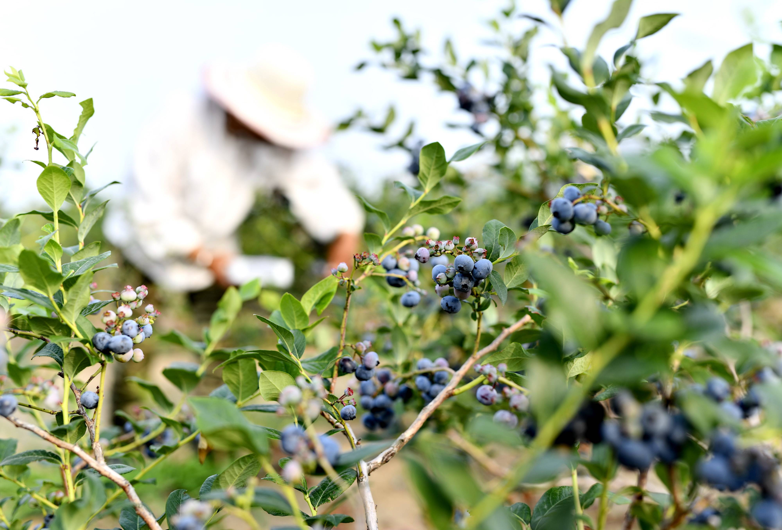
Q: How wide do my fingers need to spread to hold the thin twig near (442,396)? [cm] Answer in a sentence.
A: The thin twig near (442,396) is approximately 0.6 centimeters in width.
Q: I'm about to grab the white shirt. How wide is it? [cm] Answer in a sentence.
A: For the white shirt, the width is 54.2 centimeters.
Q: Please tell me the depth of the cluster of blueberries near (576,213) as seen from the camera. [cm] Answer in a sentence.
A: From where the picture was taken, the cluster of blueberries near (576,213) is about 41.2 centimeters away.
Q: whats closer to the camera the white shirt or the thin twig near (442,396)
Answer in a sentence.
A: The white shirt and the thin twig near (442,396) differ in depth, and the closer of them is the thin twig.
